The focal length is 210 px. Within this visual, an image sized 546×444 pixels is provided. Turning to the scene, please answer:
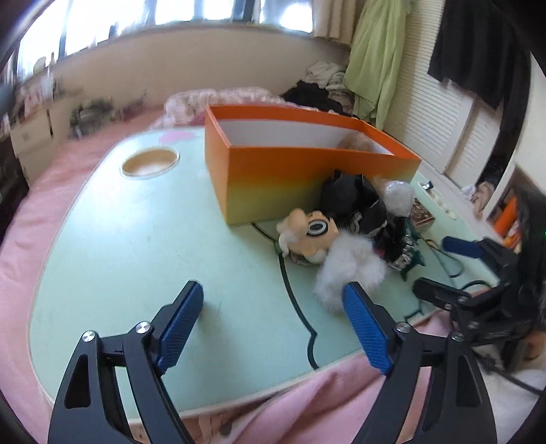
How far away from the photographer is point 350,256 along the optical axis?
0.406ft

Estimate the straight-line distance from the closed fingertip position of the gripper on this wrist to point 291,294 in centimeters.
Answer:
1.6

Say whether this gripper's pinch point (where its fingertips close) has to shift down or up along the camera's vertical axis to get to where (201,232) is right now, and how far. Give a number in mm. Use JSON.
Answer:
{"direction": "up", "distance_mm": 32}

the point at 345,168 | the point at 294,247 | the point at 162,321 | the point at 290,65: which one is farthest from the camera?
the point at 290,65

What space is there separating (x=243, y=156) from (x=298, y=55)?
146.2cm

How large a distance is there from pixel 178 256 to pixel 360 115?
4.425 ft

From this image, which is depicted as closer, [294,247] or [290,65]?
[294,247]

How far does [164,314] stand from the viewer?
3.02 inches

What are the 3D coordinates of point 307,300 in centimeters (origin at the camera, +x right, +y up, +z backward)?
(2.3, -4.6, -13.1)

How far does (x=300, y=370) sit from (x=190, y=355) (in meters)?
0.061

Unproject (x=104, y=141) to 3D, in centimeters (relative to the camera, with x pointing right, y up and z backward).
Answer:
(-80.1, 41.7, -70.1)

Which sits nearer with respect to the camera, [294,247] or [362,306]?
[362,306]

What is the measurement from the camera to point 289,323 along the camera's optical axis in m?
0.118

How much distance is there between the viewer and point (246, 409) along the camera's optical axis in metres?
0.077

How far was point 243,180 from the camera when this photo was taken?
140mm

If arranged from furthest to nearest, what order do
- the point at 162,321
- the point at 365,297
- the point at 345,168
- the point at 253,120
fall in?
the point at 253,120 > the point at 345,168 > the point at 365,297 > the point at 162,321

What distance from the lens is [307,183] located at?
6.32 inches

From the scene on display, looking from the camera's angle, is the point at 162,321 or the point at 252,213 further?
the point at 252,213

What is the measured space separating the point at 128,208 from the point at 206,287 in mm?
115

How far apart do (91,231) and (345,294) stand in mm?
205

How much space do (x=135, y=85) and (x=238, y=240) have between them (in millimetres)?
1414

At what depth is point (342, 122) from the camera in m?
0.261

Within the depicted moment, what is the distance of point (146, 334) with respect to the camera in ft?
0.201

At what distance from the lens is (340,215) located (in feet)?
0.484

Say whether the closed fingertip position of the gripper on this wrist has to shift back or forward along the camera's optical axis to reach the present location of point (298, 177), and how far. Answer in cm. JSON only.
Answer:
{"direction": "forward", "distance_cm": 2.3}

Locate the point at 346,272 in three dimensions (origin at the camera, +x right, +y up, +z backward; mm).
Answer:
(44, -25, -116)

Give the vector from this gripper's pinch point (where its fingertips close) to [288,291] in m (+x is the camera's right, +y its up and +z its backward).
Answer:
(0.012, -0.006, -0.003)
